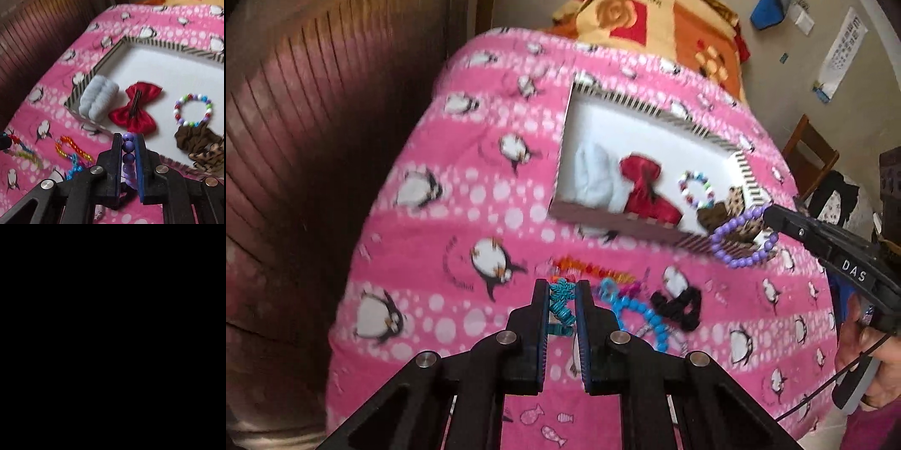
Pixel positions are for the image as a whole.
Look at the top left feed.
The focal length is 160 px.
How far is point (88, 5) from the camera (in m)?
0.621
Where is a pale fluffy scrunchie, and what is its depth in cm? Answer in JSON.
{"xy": [98, 104], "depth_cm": 25.9}
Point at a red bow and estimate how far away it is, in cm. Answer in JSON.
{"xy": [136, 111], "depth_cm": 26.1}
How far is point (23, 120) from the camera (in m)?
0.323
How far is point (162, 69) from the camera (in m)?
0.323
